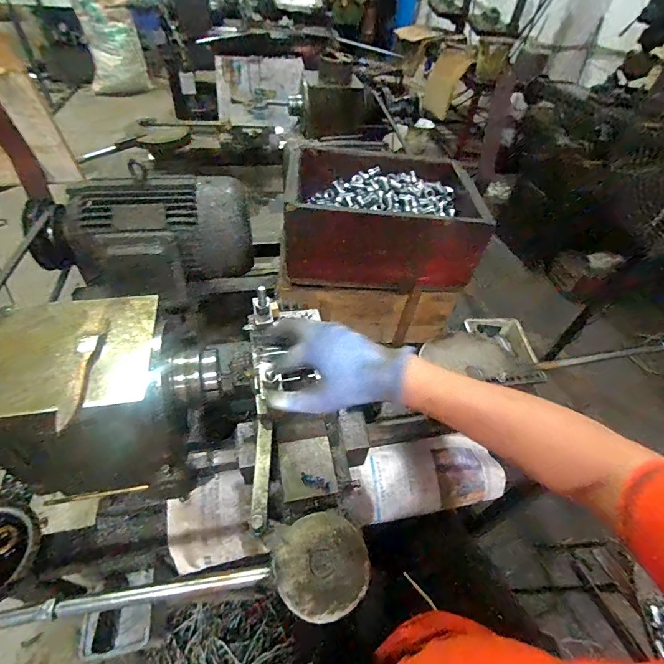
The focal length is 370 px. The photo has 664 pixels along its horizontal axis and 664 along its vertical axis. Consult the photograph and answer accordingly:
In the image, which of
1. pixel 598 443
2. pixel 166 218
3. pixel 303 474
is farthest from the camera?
pixel 166 218

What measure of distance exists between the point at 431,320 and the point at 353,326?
0.538 feet

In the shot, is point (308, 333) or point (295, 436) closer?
point (308, 333)

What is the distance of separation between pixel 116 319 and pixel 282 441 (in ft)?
0.826

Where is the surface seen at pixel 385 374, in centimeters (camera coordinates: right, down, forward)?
(4.8, 3.8, 33.5)

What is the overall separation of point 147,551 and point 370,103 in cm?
133.4

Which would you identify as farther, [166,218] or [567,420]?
[166,218]

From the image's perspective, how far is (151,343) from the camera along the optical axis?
423mm

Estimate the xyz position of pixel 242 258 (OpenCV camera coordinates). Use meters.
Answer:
(-0.173, -0.143, 0.719)

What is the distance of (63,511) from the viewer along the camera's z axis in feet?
1.784

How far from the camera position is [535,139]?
221.2cm

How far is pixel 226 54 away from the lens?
92.07 inches

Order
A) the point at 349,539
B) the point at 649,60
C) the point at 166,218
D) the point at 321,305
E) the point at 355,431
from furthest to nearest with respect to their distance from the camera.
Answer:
the point at 649,60 > the point at 321,305 > the point at 166,218 > the point at 355,431 > the point at 349,539

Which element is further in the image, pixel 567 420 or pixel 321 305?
pixel 321 305

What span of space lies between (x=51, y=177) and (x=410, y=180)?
29.75 inches

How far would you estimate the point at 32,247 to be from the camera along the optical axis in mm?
644

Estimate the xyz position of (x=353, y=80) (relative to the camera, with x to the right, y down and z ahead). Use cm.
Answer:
(7.0, -81.8, 121.1)

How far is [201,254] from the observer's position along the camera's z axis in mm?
673

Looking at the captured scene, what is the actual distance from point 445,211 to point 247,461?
0.572 metres

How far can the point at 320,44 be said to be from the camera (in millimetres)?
2368

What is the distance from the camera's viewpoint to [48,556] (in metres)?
0.517

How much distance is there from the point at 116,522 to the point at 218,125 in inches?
46.19

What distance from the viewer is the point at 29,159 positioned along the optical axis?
29.95 inches
